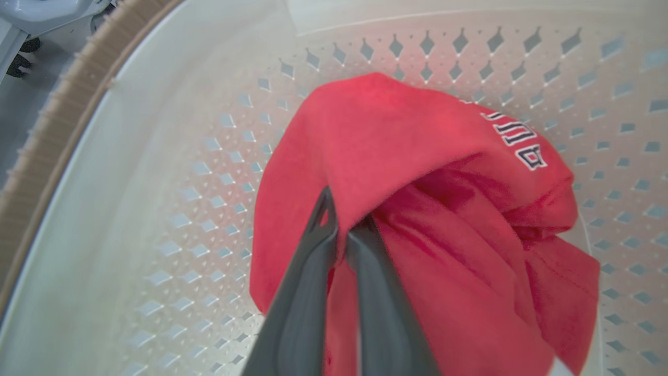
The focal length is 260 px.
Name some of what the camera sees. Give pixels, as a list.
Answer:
- red jersey [417, 147]

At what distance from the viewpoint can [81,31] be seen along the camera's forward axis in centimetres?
34.8
